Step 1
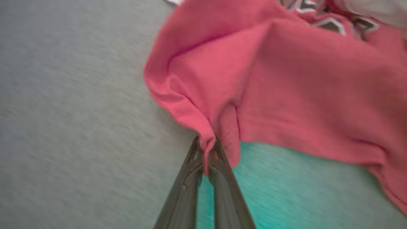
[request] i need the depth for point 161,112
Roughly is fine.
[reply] 109 millimeters
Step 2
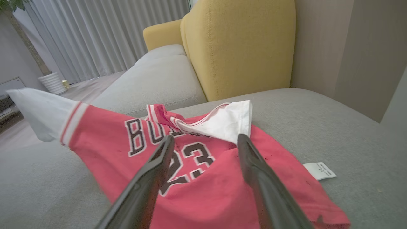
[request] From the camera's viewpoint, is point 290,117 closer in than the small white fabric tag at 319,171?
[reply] no
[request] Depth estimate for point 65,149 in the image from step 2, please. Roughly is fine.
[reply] 362 millimeters
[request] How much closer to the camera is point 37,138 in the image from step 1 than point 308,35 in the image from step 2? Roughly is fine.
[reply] 372 millimeters
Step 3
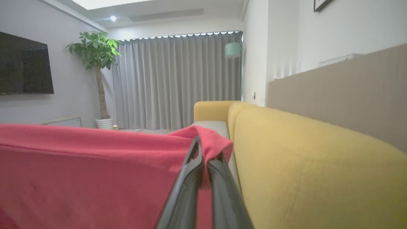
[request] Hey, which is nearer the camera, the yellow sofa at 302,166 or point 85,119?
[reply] the yellow sofa at 302,166
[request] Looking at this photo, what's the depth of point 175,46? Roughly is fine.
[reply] 3484 millimeters
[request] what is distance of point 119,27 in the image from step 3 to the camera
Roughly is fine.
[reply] 3519 millimeters
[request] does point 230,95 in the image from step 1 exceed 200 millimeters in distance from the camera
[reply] no
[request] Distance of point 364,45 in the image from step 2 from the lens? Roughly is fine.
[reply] 367 millimeters
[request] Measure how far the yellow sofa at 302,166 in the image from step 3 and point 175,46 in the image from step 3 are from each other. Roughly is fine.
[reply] 3778 millimeters
